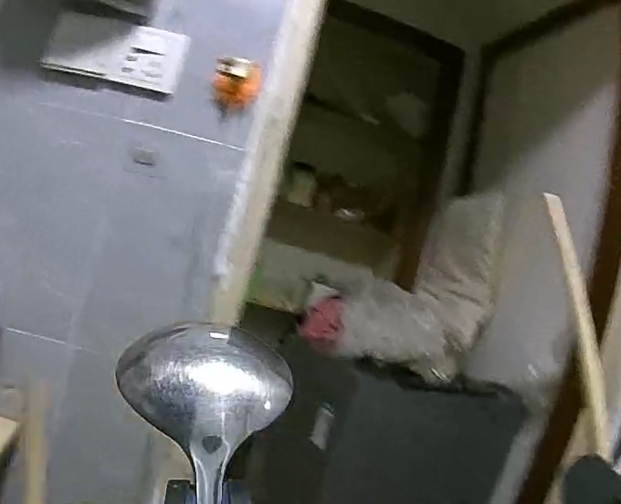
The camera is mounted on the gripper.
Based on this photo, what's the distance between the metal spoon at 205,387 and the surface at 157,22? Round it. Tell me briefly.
~66 cm

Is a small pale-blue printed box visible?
no

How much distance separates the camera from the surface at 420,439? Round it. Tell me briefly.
Close to 119 cm.

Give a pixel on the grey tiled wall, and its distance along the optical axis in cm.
34,120, 64 cm

